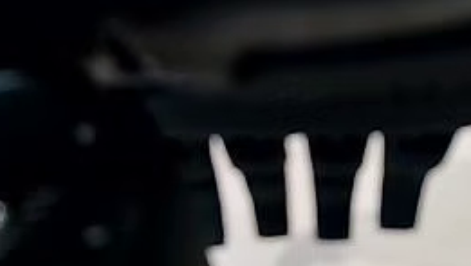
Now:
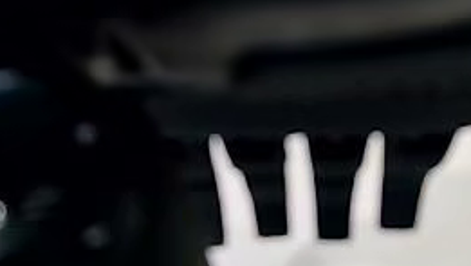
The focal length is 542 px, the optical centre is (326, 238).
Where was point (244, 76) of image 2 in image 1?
on the gripper
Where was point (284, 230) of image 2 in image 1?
on the gripper
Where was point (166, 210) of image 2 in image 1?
on the gripper
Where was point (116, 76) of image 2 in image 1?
on the gripper
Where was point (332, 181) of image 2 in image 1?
on the gripper
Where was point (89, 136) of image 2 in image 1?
on the gripper
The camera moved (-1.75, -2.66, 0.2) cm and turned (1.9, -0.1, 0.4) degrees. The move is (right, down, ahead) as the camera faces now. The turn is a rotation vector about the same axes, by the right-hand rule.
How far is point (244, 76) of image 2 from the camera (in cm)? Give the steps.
Match in image 1: it moves with the camera, so can't triangulate
Depth ≈ 6.2 cm
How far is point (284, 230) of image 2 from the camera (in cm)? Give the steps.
Match in image 1: it moves with the camera, so can't triangulate
Depth ≈ 13.8 cm
